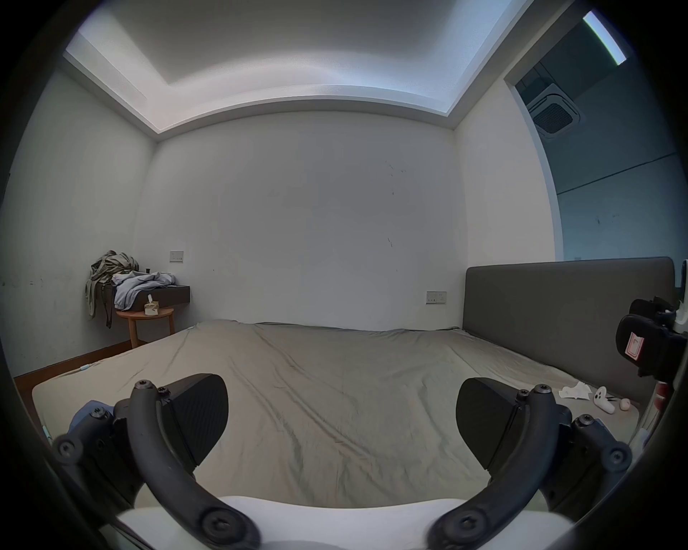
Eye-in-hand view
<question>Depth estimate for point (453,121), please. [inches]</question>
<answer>about 53.9 inches</answer>
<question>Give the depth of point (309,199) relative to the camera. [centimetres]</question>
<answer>about 145.0 centimetres</answer>
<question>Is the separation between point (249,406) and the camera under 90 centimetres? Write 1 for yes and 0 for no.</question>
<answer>1</answer>
